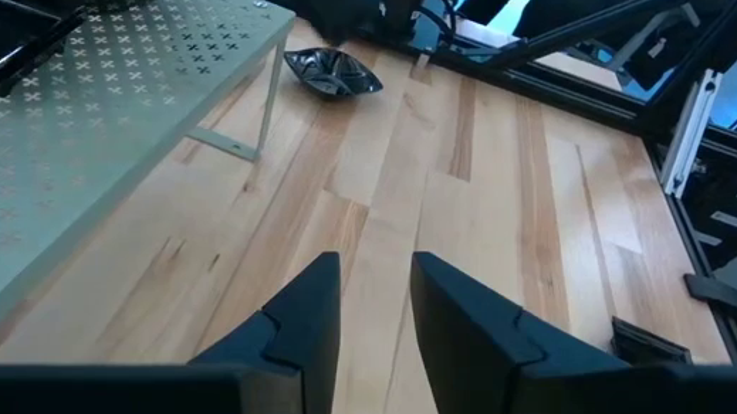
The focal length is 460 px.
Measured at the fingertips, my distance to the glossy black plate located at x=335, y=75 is 413 millimeters.
